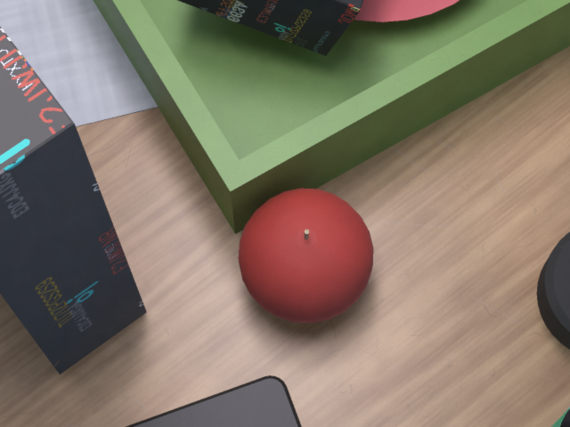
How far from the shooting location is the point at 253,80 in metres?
0.859

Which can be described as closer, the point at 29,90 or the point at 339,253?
the point at 29,90

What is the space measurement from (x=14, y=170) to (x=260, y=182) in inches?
9.78

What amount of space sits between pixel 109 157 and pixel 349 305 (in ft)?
0.560

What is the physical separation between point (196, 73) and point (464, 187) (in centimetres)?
17.0

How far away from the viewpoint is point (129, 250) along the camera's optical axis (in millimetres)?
831

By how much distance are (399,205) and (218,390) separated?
14.8cm

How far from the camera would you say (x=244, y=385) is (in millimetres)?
795

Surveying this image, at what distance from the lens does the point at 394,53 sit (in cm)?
86.4

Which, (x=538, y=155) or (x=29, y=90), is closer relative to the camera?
(x=29, y=90)

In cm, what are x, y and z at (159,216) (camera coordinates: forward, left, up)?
(83.7, 7.1, -0.2)

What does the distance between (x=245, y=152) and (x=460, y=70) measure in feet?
0.443

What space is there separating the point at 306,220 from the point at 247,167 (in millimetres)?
42

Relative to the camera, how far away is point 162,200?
33.06 inches

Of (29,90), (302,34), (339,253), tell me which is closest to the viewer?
(29,90)

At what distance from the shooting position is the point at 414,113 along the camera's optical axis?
818mm

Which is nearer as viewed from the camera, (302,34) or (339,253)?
(339,253)

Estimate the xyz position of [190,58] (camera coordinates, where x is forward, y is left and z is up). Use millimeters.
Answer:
(864, 56, 92)

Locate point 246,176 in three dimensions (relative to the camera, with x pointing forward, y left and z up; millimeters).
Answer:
(765, 20, 19)

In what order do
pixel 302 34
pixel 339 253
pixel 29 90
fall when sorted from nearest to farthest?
pixel 29 90 → pixel 339 253 → pixel 302 34

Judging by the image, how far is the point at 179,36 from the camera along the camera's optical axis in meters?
0.868

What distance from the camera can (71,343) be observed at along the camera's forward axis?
2.537 feet

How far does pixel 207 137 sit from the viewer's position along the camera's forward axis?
0.771 m
